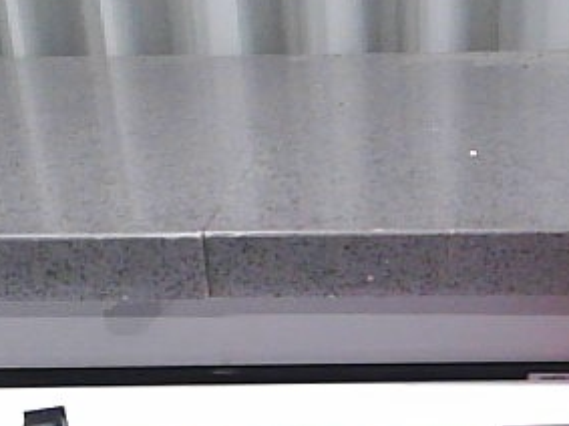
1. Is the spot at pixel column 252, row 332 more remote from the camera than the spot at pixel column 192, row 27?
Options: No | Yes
No
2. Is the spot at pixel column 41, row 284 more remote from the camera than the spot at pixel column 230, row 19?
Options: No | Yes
No
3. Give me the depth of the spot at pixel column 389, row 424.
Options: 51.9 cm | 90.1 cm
51.9 cm
